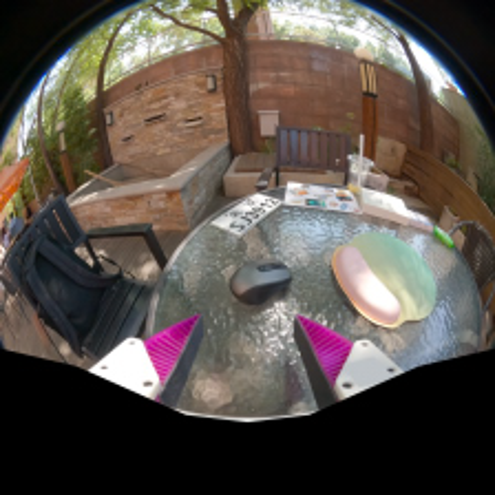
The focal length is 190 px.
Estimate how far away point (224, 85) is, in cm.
209.8
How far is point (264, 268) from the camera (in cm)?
27.1
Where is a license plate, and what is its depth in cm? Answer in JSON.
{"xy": [244, 213], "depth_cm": 44.8}
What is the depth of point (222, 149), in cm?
243.8
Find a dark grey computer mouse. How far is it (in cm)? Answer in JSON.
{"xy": [261, 281], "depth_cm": 25.5}
